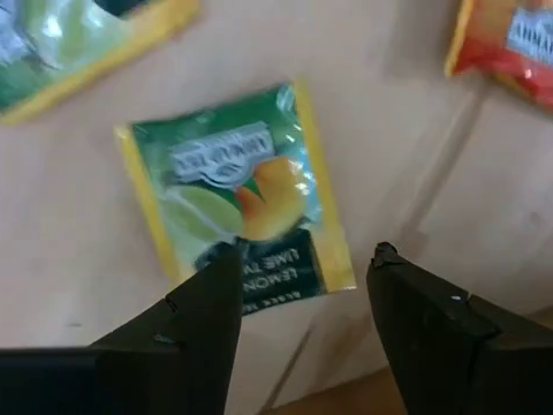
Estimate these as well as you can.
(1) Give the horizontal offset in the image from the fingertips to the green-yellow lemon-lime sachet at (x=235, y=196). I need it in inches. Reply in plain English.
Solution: The left/right displacement of the green-yellow lemon-lime sachet at (x=235, y=196) relative to the tool tip is 1.0 inches left.
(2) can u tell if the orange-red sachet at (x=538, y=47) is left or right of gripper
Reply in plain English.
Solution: To line up with the orange-red sachet at (x=538, y=47), the gripper must shift right.
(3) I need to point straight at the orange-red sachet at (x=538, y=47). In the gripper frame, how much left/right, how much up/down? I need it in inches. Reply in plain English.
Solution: In the gripper's frame, pointing the fingers straight at the orange-red sachet at (x=538, y=47) calls for a shift of 2.9 inches right and 2.4 inches up.
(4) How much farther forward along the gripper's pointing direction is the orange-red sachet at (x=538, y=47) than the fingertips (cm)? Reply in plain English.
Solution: In the pointing direction, the distance still to close between the jaws and the orange-red sachet at (x=538, y=47) is 3.4 centimetres.
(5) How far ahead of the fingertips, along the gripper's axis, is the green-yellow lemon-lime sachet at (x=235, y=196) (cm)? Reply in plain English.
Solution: The approach depth from the fingertips to the green-yellow lemon-lime sachet at (x=235, y=196) is about 2.4 centimetres.
